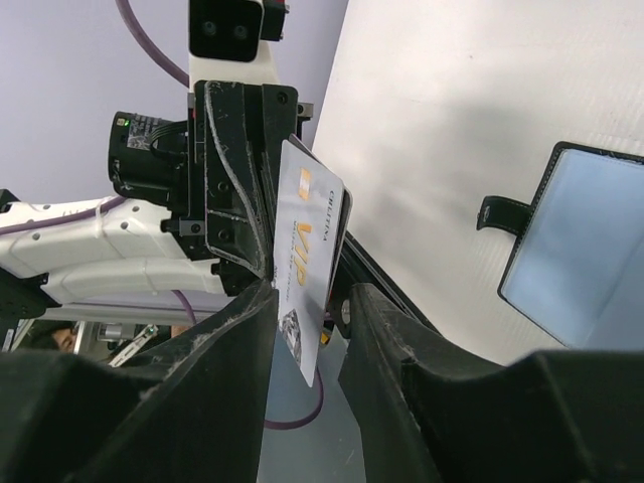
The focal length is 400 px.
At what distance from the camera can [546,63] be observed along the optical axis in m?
0.249

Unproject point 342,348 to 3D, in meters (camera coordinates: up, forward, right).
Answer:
(-0.130, 0.467, 0.027)

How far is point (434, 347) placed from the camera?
3.21 inches

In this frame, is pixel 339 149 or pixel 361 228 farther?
pixel 339 149

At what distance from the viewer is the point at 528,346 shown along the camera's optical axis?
235mm

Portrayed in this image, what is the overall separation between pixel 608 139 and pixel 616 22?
0.065 meters

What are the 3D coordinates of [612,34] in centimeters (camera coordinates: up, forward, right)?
(11.1, 21.2, 15.9)

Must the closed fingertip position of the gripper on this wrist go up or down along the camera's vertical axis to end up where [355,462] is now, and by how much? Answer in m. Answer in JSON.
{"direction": "down", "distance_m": 0.215}

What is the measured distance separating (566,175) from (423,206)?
0.142 meters

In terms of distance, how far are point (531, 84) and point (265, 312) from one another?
247mm

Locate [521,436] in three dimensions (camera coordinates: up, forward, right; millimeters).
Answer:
(-17, 33, 17)

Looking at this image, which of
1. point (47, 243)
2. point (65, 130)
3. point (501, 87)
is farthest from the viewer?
point (65, 130)

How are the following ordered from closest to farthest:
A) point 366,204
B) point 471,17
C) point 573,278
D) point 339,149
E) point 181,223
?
point 573,278 → point 181,223 → point 471,17 → point 366,204 → point 339,149

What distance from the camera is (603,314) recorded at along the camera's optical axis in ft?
0.612

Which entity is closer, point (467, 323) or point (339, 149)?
point (467, 323)

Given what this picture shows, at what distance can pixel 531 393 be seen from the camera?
3.2cm

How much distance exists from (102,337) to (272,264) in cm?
85.8

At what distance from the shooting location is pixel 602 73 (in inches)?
8.43

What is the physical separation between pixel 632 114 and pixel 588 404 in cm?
22.8

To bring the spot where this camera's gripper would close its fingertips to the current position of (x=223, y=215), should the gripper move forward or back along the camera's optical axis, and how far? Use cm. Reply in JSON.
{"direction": "forward", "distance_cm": 6.4}

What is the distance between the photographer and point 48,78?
58.6 cm

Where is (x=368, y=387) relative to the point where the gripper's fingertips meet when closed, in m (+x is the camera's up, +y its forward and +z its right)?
(-0.017, -0.055, 0.014)

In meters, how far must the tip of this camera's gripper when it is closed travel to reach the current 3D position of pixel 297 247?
0.021

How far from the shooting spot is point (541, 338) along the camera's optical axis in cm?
22.7

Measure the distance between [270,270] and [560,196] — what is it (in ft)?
0.552

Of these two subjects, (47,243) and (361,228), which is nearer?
(47,243)

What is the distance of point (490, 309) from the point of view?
267 millimetres
